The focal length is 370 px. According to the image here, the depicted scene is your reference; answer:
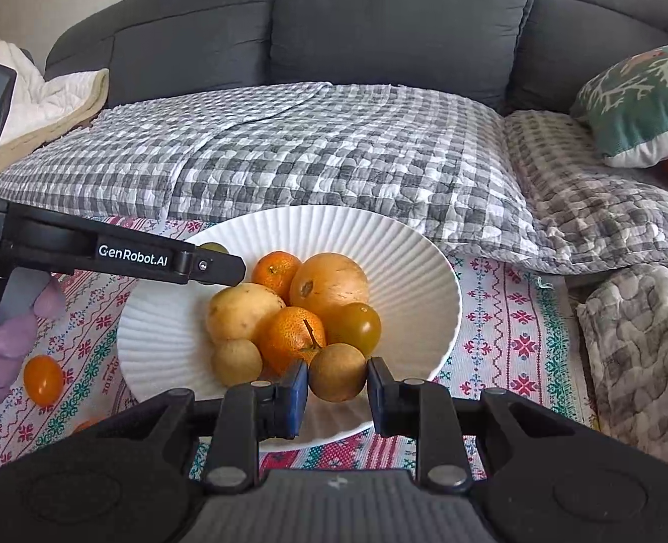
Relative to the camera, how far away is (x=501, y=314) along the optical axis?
0.240 meters

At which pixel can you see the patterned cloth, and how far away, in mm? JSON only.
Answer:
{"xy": [506, 326], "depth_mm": 229}

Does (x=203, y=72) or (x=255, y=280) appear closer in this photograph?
(x=255, y=280)

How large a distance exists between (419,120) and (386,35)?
0.303 metres

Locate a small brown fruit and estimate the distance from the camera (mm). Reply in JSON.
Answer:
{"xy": [337, 372], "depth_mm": 132}

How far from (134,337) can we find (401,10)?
29.67 inches

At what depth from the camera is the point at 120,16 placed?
35.59 inches

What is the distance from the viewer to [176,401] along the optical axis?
0.082 m

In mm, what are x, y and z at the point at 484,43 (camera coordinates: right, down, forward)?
(292, -447, 590)

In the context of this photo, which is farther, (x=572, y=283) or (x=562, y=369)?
(x=572, y=283)

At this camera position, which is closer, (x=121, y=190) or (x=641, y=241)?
(x=641, y=241)

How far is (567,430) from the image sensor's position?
64 millimetres

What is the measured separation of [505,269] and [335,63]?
63.9 cm

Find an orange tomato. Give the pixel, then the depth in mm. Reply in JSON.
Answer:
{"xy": [43, 380], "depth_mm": 192}

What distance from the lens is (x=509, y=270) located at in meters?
0.281

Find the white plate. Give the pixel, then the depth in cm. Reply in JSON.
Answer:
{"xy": [405, 260], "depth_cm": 25.2}

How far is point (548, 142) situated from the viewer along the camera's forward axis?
453mm

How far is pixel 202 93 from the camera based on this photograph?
0.781 m

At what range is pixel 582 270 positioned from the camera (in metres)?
0.228

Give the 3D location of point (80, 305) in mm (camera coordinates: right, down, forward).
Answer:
(-223, 28, 274)

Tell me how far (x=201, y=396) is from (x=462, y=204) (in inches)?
9.33
